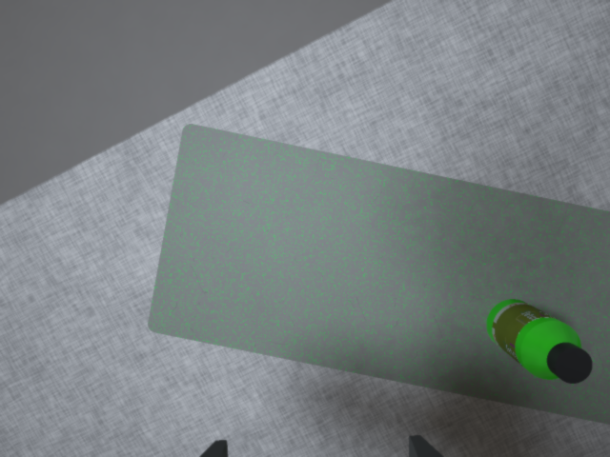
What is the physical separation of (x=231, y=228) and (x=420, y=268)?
0.656 feet

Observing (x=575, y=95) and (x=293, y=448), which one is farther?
(x=293, y=448)

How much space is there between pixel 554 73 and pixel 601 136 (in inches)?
3.15

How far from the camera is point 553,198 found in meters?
0.462

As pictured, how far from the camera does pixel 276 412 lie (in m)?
0.485

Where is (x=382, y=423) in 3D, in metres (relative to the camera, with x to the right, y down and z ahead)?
(0.083, 0.209, 0.485)

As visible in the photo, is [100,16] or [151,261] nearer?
[151,261]

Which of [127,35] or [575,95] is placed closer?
[575,95]

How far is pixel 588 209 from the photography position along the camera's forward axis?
463 millimetres

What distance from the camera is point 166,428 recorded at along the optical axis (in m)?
0.487

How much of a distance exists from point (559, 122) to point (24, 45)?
1.124 metres

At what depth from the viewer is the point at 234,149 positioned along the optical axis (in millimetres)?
458

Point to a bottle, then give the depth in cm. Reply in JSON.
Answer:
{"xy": [538, 342], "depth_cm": 38.6}

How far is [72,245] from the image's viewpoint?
0.468 metres

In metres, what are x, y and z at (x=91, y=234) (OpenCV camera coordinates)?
(-0.220, 0.006, 0.467)

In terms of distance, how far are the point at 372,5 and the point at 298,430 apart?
925mm

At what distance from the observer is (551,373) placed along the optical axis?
0.382m

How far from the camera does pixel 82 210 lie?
46.5 cm
